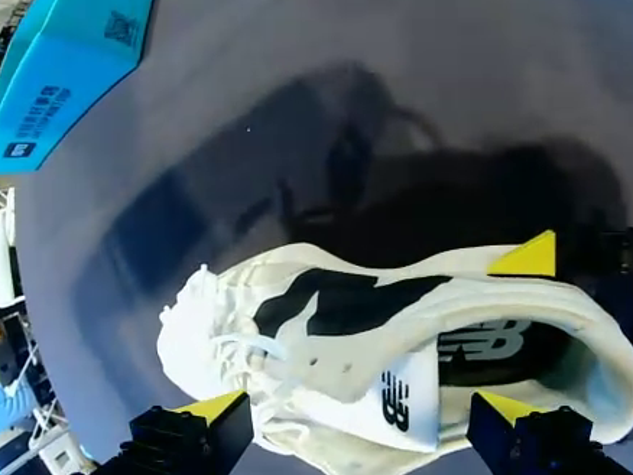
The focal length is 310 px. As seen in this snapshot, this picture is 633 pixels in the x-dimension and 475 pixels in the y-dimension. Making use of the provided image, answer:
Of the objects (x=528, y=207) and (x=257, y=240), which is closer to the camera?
(x=528, y=207)

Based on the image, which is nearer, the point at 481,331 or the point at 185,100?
the point at 481,331

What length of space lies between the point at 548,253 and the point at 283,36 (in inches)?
9.16

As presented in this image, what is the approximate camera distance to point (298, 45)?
201 millimetres

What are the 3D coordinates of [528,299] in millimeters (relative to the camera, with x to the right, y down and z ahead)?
(82, 22, 96)

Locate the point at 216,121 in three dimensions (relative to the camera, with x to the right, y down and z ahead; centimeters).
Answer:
(-8.3, -9.5, 22.8)

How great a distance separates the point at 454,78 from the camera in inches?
6.61

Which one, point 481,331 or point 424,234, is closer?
point 481,331

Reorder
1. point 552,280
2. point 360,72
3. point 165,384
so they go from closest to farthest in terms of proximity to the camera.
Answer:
point 552,280 < point 360,72 < point 165,384

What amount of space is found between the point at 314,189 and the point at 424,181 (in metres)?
0.072

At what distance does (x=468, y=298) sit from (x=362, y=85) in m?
0.155

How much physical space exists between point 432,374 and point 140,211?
0.285 m

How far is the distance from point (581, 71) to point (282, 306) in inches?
10.18

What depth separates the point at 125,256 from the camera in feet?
0.919

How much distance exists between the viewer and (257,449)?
0.247 metres

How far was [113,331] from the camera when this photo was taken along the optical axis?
12.04 inches

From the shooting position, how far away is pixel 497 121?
16.1 cm

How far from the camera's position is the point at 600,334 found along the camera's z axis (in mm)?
72

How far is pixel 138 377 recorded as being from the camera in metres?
0.300

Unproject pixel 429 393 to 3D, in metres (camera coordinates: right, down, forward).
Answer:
(0.039, 0.054, 0.091)

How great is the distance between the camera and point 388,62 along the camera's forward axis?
18.1cm

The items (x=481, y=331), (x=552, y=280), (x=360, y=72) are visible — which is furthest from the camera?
(x=360, y=72)

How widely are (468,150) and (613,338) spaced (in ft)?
0.451
